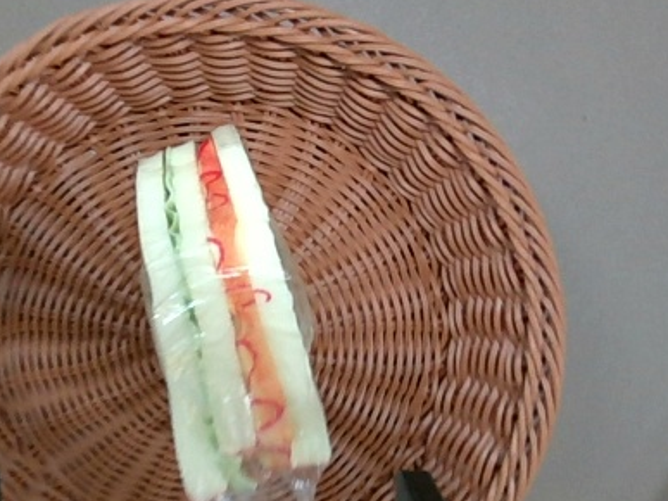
the spot at (572, 299) depth from viewpoint	14 inches
the spot at (64, 460) camera distance	12 inches
farther from viewpoint the spot at (195, 75) vs the spot at (544, 11)	the spot at (544, 11)
distance the basket located at (437, 240) to the spot at (544, 11)	5 inches
the basket located at (437, 240) distance from viewpoint	12 inches
